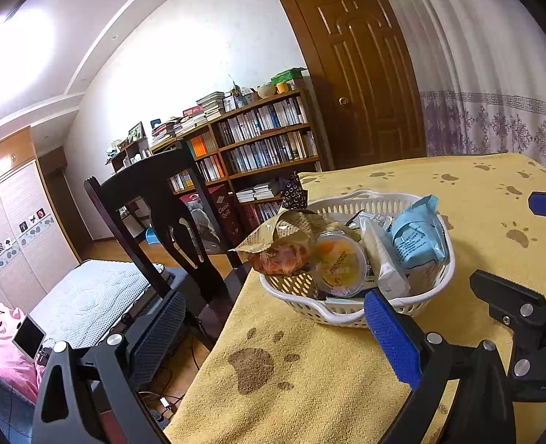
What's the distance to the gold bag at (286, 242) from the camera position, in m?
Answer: About 0.16 m from the camera.
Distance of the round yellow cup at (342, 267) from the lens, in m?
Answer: Maybe 0.15 m.
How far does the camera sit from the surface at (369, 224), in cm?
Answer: About 18 cm from the camera.
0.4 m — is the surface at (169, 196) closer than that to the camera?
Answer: No.
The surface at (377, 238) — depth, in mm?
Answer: Roughly 160 mm from the viewpoint.
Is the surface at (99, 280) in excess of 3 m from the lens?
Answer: No.
